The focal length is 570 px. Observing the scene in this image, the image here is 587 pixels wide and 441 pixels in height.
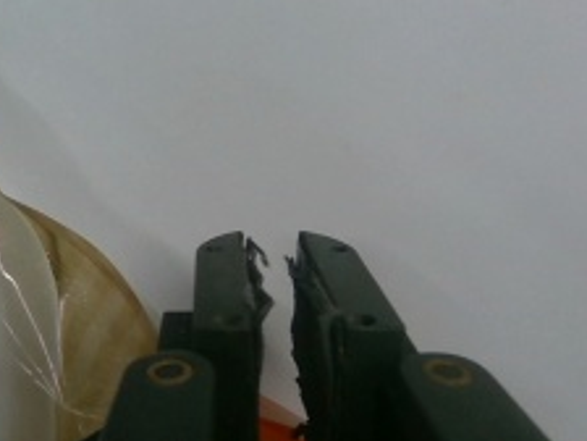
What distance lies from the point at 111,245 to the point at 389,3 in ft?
0.342

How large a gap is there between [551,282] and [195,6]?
115 millimetres

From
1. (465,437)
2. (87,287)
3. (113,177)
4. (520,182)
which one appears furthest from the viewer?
(520,182)

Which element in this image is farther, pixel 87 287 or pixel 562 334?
pixel 562 334

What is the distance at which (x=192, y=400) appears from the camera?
63mm

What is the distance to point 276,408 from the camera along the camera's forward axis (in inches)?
3.96

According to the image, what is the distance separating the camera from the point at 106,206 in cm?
12.8

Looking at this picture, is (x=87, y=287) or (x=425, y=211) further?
(x=425, y=211)

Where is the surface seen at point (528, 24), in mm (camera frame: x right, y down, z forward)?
(67, -57, 178)

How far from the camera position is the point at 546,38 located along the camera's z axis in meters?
0.178

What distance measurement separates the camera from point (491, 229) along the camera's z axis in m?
0.151

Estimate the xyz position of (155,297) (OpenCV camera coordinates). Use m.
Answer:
(-0.029, 0.017, 0.119)

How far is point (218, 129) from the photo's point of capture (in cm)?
14.2

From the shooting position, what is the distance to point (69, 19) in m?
0.142

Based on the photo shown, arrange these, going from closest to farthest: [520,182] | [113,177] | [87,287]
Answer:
[87,287], [113,177], [520,182]

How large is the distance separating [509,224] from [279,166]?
0.199 feet

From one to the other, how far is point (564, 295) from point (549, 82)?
62mm

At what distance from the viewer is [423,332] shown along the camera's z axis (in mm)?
137

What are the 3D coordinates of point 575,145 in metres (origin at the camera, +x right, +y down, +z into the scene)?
(0.076, -0.020, 0.167)

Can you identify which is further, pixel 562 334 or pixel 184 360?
pixel 562 334

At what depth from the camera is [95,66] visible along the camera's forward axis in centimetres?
13.9

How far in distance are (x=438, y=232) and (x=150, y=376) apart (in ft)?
0.320

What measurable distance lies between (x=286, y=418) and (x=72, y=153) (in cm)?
7.9
